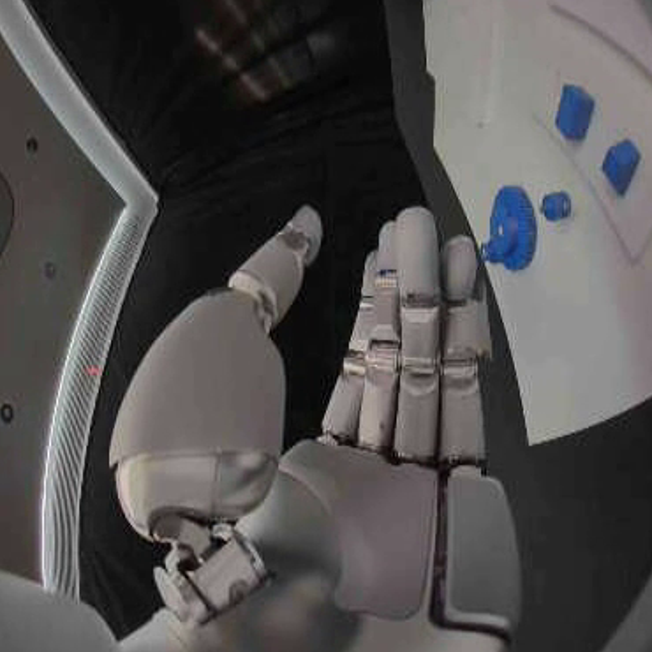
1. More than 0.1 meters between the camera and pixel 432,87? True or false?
True.
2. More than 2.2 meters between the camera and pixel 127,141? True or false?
False.
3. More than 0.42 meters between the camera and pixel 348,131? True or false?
True.
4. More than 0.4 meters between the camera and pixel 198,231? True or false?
True.
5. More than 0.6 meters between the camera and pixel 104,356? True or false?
True.
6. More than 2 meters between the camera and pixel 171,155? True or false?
False.
